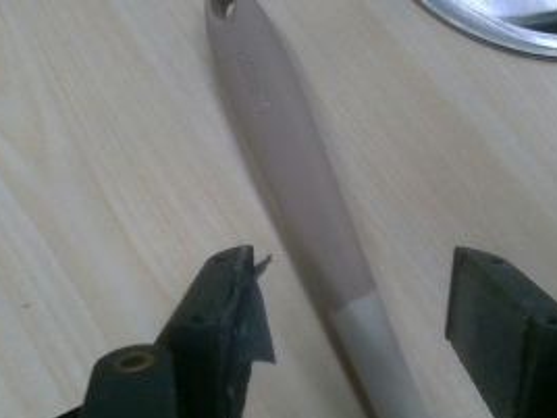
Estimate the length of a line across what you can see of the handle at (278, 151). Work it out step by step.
Real span: about 2.3 cm
Edges: (256, 161), (319, 135)
Span in pixels = sqrt((319 - 256)^2 + (161 - 135)^2) = 68 px
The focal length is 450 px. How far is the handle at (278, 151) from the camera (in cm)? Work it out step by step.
Distance = focal length * real span / span in pixels = 450 * 2.3 / 68 = 15.2 cm
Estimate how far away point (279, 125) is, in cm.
15.3
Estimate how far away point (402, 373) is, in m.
0.134
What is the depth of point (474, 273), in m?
0.091
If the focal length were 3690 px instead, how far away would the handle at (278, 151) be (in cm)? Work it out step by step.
Distance = focal length * real span / span in pixels = 3690 * 2.3 / 68 = 124.8 cm
